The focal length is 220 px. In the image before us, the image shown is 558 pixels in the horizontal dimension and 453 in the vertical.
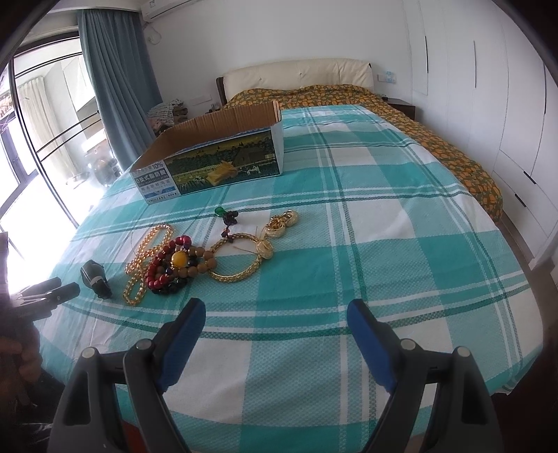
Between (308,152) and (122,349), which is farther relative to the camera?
(308,152)

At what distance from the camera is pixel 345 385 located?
12.6 cm

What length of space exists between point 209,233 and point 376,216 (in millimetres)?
212

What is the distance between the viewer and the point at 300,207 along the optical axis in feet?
0.901

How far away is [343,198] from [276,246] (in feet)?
0.379

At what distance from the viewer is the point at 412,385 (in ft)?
0.156

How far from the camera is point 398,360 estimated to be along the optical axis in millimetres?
61

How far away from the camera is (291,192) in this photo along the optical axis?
300mm

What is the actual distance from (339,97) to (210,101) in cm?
149.5

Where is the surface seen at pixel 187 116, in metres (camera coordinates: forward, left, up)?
(2.214, 1.114, 1.578)

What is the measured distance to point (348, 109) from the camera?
0.607 meters

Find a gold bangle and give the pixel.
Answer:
[237,258]

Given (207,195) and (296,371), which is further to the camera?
(207,195)

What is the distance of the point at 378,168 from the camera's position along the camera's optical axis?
1.026 feet

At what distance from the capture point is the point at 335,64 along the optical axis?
5.352 feet

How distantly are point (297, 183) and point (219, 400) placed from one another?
0.290 m

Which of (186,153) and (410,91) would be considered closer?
(186,153)

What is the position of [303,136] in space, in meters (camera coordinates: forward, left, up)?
(0.451, -0.065, 0.243)
